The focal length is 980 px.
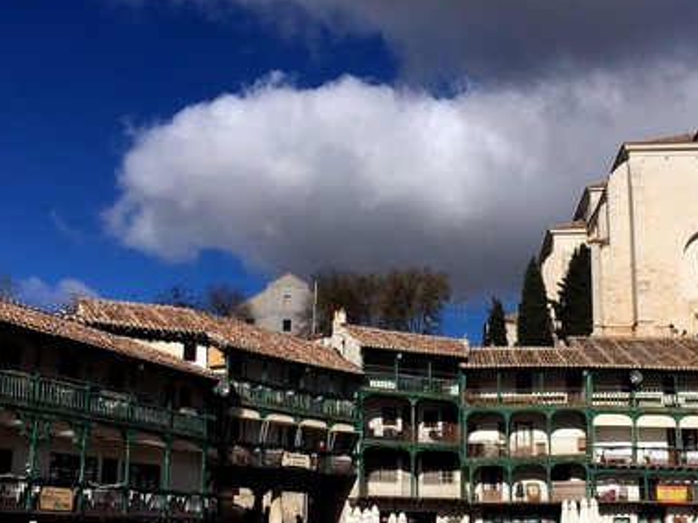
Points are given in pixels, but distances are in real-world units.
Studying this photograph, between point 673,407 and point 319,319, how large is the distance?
120ft

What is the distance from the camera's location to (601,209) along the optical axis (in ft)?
229

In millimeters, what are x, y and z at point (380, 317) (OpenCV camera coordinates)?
(2440, 4366, 75790)

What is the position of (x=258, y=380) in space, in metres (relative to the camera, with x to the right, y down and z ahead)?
(-3.64, 4.84, 39.97)

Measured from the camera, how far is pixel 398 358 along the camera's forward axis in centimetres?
4676

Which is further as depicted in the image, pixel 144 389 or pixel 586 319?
pixel 586 319

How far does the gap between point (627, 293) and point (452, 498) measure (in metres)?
26.6

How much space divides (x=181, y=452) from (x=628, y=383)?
890 inches

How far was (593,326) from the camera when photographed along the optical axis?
65.0 m

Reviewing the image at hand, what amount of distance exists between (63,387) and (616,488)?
2673 centimetres

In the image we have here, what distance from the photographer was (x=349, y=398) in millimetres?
44658

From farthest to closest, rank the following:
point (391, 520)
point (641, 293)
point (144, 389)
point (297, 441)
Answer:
point (641, 293)
point (297, 441)
point (144, 389)
point (391, 520)

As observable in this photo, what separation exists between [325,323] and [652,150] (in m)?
28.0

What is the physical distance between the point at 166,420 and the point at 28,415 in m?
6.42

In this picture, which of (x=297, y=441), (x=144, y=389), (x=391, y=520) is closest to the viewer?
(x=391, y=520)

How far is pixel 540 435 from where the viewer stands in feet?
153

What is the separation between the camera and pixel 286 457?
129ft

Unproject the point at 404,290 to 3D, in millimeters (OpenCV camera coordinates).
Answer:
(4316, 2236, 76153)

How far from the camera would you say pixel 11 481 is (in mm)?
26118

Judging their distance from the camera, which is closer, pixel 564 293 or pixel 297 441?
pixel 297 441

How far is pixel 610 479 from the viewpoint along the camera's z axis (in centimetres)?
4505

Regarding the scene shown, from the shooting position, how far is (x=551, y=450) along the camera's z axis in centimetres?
4607

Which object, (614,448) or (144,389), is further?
(614,448)
